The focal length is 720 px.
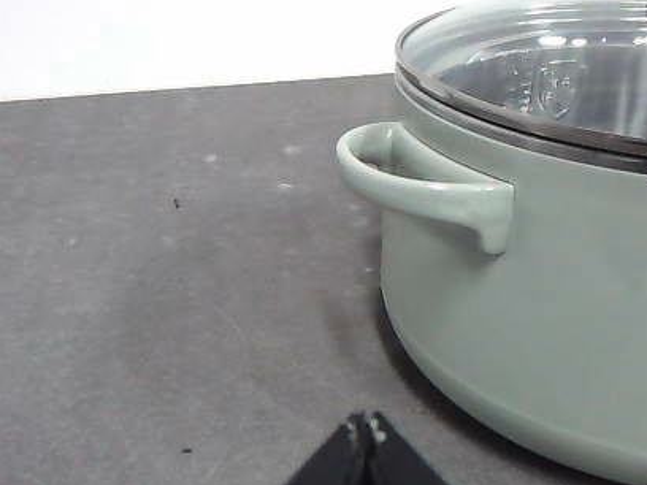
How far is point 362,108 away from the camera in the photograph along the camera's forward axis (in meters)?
0.686

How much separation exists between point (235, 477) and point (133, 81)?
1.895 feet

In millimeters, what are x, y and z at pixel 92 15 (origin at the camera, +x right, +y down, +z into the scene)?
(-223, -220, 734)

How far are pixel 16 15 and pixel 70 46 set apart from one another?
5.3 centimetres

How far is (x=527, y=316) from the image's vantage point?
0.235 m

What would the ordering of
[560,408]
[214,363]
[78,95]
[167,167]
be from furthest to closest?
[78,95] → [167,167] → [214,363] → [560,408]

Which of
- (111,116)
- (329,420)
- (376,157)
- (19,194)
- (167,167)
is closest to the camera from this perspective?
(376,157)

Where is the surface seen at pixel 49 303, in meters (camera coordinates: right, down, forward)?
(-0.150, 0.034, 0.405)

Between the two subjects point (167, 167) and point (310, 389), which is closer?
point (310, 389)

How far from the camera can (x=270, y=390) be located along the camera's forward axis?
12.93 inches

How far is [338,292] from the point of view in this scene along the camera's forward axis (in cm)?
40.2

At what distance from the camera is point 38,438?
308mm

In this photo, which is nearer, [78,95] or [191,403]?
[191,403]

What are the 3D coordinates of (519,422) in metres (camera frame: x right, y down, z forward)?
(0.072, 0.066, 0.258)

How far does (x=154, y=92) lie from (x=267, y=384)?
0.510 m

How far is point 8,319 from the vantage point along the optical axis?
39.2cm

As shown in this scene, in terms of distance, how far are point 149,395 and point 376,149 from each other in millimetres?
155

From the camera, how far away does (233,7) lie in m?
0.756

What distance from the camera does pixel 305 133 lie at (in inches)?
24.98

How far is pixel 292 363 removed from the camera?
13.62 inches

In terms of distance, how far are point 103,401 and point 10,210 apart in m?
0.243

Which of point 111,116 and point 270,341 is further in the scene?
point 111,116

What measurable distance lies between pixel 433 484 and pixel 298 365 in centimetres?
24.8
